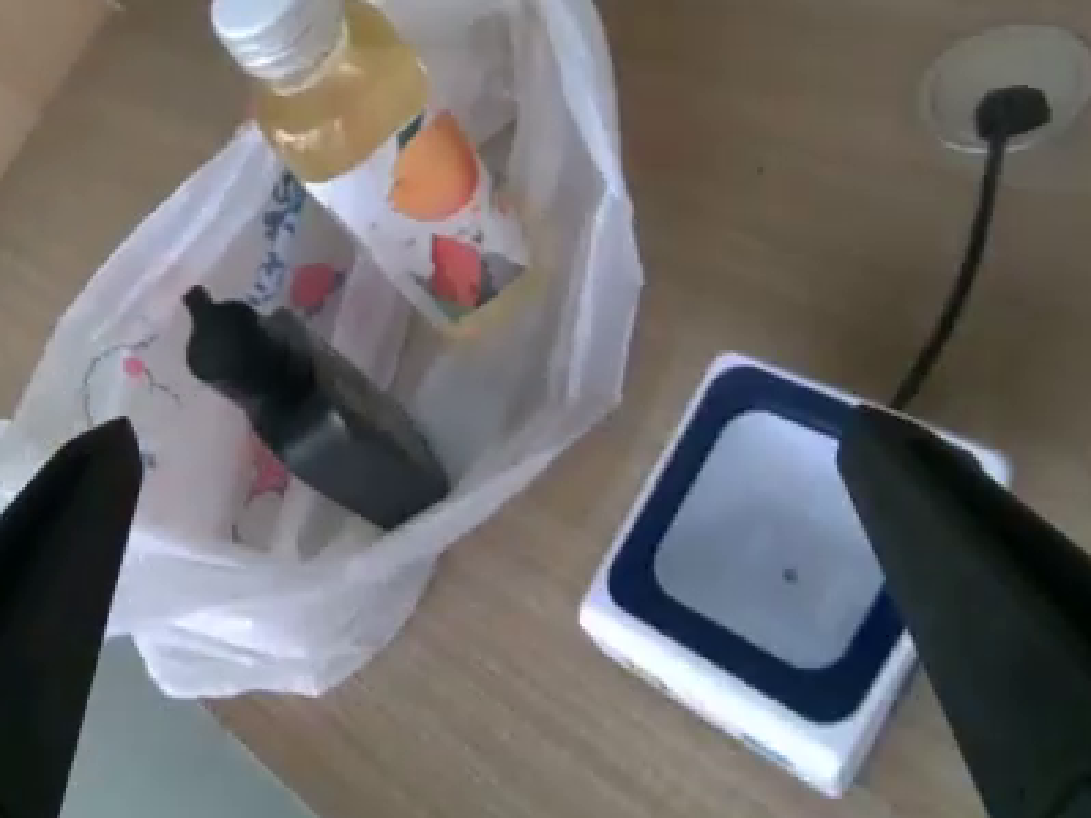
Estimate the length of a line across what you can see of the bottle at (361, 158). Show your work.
True size ≈ 5.6 cm
Endpoints: (311, 191), (439, 107)
Apparent size = √((439 − 311)² + (191 − 107)²) = 153 px
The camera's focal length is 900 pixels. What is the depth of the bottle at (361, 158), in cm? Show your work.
Distance from the camera = focal length × true size ÷ apparent size = 900 × 5.6 ÷ 153 = 32.9 cm
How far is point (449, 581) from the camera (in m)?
0.390
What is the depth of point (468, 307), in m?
0.400
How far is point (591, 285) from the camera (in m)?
0.365
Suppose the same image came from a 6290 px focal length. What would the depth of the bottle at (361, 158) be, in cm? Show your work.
Distance from the camera = focal length × true size ÷ apparent size = 6290 × 5.6 ÷ 153 = 230.2 cm
